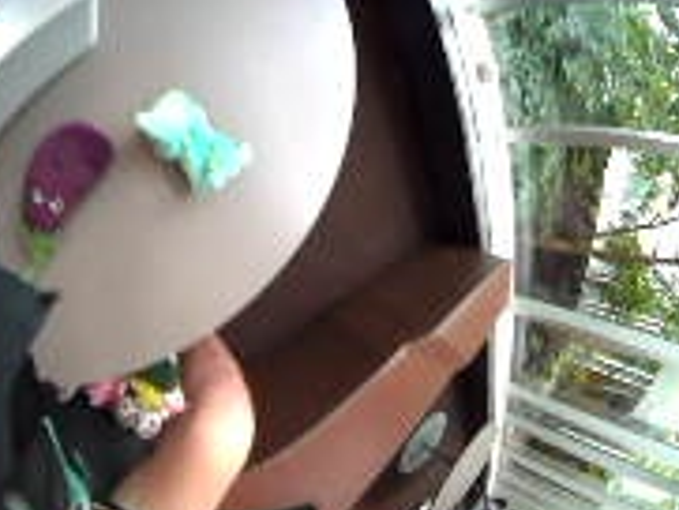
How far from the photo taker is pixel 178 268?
39.3 centimetres

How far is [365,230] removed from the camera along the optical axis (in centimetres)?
123.3

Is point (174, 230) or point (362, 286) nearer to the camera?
point (174, 230)

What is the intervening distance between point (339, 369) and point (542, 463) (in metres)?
5.20

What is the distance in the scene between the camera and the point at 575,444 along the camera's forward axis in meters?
2.18

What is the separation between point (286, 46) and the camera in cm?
41.4

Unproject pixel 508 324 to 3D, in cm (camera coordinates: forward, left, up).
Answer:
(200.5, -136.4, -55.6)

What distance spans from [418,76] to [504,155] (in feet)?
2.17

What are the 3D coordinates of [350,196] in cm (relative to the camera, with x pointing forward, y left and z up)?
(116.1, -4.4, 24.1)

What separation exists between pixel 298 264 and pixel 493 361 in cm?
167.4

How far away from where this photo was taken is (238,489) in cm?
55.2

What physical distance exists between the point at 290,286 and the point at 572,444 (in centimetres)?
379.4

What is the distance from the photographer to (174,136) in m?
0.32

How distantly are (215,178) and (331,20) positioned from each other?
38.1 centimetres

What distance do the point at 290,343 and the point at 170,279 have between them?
70.7 centimetres

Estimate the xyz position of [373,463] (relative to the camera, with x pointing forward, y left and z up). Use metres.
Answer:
(0.888, -0.109, -0.778)

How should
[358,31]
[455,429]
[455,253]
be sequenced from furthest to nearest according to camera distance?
[455,429] > [455,253] > [358,31]

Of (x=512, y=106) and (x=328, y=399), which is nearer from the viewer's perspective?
(x=328, y=399)

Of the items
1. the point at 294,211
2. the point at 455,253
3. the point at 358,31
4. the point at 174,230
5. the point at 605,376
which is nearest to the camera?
the point at 174,230

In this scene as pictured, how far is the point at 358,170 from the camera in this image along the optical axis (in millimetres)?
1162

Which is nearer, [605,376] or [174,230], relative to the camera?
[174,230]

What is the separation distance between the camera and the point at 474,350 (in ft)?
3.65

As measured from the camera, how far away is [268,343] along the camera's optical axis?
102.5cm
